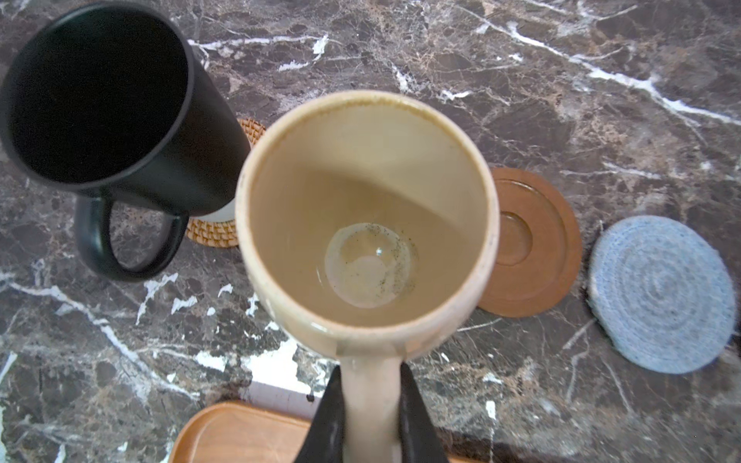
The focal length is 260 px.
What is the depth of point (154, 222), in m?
0.218
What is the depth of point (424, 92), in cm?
23.6
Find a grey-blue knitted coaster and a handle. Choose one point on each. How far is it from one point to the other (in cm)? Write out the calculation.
Grey-blue knitted coaster: at (662, 299), depth ≈ 19.4 cm
Handle: at (371, 375), depth ≈ 7.8 cm
Gap across the image ≈ 21.9 cm
Depth gap = 19.4 - 7.8 = 11.6 cm
Total distance = √(gap across the image² + depth gap²) = √(21.9² + 11.6²) = 24.8 cm
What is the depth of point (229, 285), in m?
0.207
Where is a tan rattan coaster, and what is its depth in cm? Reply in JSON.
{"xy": [209, 234], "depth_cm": 21.0}
